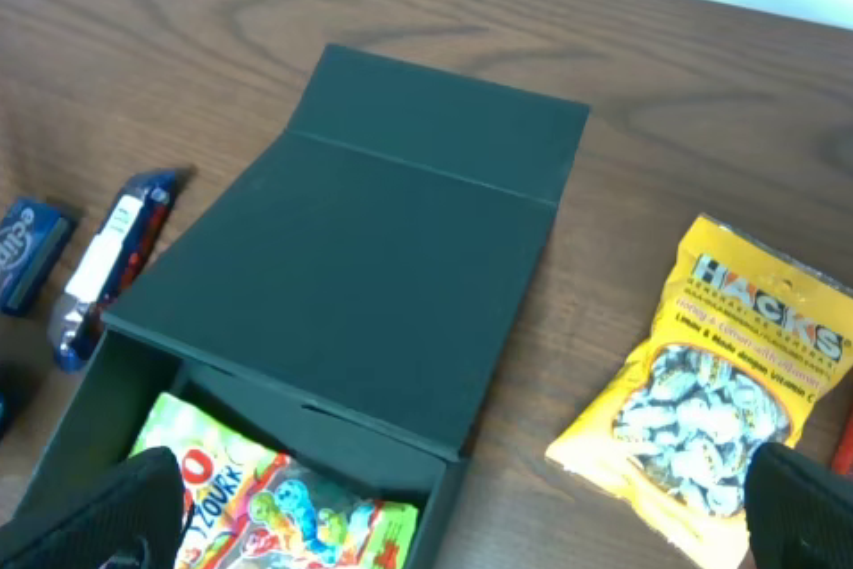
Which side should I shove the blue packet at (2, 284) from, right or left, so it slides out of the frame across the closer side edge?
Right
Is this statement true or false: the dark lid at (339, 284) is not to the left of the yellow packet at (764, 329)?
False
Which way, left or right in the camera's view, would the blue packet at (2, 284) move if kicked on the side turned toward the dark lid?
Left
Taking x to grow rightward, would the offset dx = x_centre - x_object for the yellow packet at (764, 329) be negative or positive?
Negative
